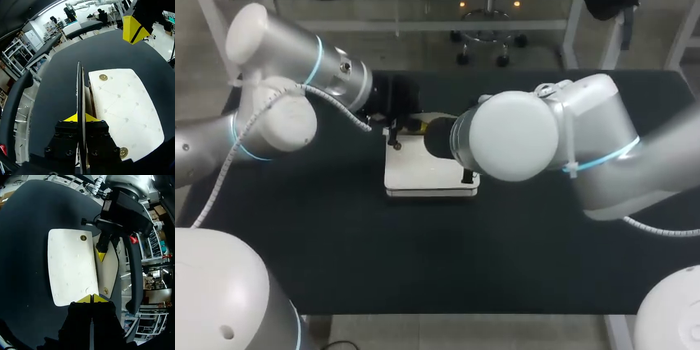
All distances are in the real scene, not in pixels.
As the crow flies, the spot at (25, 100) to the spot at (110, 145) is 264.4 cm.
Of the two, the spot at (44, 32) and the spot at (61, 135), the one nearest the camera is the spot at (61, 135).
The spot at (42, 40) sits 370.0 cm from the camera.
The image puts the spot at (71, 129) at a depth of 7.2 cm.
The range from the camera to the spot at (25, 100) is 180.5 cm.
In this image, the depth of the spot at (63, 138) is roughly 6.3 cm.
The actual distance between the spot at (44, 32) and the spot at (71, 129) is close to 594.7 cm.
